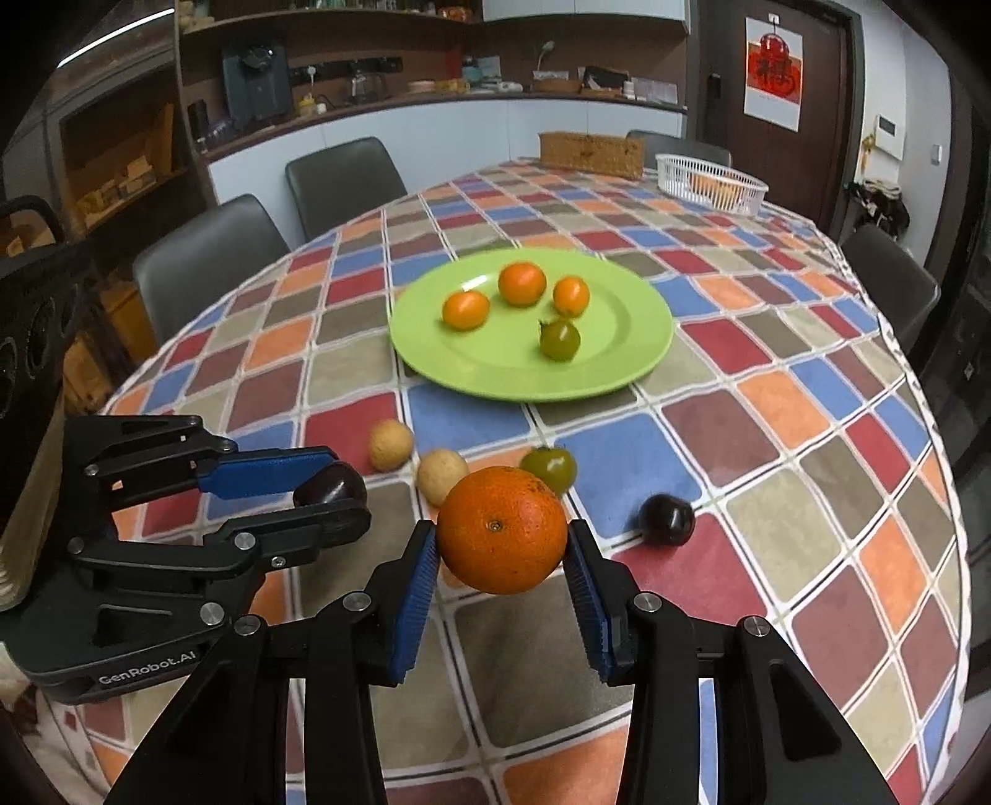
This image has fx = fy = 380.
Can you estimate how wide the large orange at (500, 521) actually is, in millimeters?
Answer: 37 millimeters
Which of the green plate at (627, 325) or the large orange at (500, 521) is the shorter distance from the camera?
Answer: the large orange
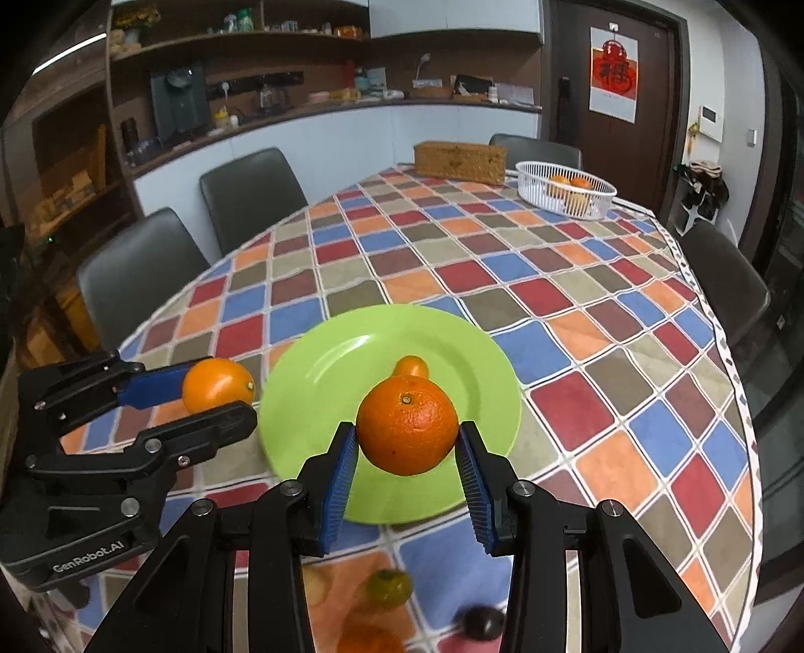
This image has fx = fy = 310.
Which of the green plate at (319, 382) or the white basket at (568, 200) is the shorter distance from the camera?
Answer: the green plate
